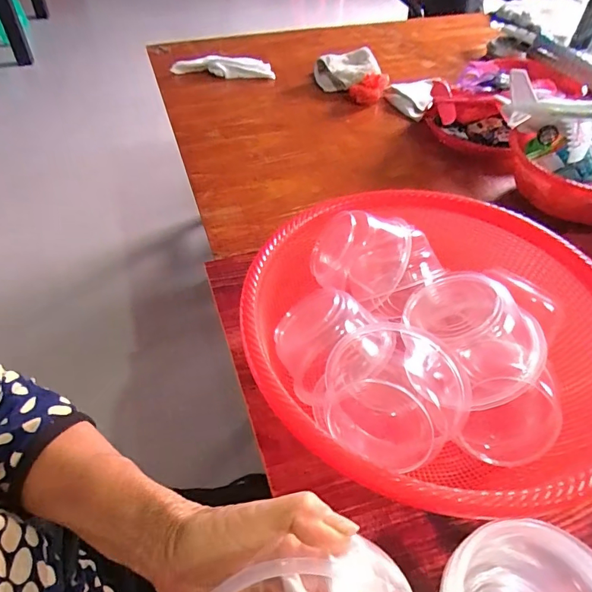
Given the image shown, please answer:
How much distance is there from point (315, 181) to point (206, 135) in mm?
256

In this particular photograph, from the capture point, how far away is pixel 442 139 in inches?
33.58

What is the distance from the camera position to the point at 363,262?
1.676ft

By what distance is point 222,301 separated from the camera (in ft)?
1.85

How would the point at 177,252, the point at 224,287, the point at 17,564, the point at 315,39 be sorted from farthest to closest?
the point at 177,252 → the point at 315,39 → the point at 224,287 → the point at 17,564

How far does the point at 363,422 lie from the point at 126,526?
0.695 ft

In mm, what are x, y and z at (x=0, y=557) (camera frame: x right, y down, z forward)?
(-177, 156, 256)

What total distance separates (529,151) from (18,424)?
30.39 inches

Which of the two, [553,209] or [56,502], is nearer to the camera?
[56,502]

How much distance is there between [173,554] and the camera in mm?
234

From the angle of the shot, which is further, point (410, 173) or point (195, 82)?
point (195, 82)

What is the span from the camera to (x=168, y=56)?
1.13 meters

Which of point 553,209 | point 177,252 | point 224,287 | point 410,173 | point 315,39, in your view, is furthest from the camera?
point 177,252

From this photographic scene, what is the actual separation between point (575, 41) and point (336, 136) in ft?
2.35

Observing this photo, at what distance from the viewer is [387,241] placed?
49.1cm

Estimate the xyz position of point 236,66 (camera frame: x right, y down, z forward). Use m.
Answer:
(-0.145, -0.559, 1.052)

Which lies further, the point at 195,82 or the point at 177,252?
the point at 177,252

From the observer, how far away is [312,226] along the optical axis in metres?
0.49

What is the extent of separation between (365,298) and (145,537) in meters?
0.31

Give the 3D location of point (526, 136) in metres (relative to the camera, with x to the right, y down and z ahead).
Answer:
(0.368, -0.254, 0.705)

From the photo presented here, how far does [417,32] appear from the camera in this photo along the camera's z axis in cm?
133.2

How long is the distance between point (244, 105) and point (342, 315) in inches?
27.80

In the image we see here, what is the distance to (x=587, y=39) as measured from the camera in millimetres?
1066
